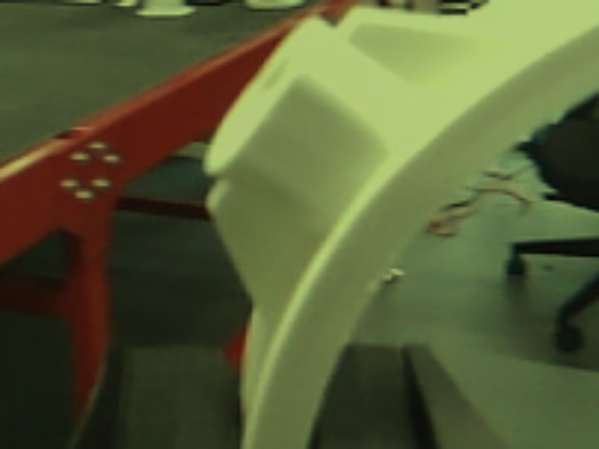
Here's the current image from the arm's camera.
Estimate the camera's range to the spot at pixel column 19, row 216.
4.1 feet
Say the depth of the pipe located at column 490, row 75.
0.3 feet
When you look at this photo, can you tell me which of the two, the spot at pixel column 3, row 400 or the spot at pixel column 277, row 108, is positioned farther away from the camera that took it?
the spot at pixel column 3, row 400
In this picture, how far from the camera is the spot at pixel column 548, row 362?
7.4 feet
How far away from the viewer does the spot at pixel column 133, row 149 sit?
4.8 feet
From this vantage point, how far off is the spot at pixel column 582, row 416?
6.9 feet
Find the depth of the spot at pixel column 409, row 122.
0.3 feet
